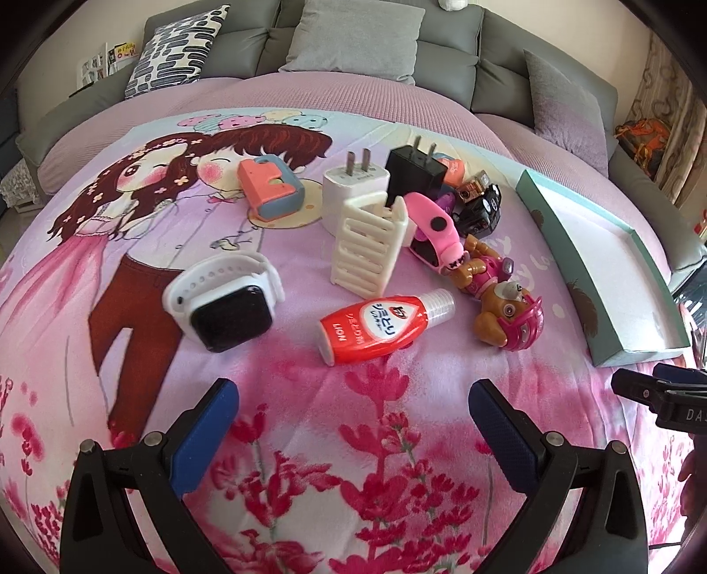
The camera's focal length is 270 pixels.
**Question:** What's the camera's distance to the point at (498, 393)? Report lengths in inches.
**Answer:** Depth: 3.5 inches.

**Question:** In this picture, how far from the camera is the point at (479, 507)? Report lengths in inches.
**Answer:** 3.5 inches from the camera.

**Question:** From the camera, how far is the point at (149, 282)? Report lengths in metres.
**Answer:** 0.134 metres or so.

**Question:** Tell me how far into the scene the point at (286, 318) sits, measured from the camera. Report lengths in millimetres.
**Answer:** The point at (286, 318) sits about 137 millimetres away.

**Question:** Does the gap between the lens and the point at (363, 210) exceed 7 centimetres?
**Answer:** Yes.

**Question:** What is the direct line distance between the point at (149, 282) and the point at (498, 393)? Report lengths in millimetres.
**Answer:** Estimated: 193 millimetres.

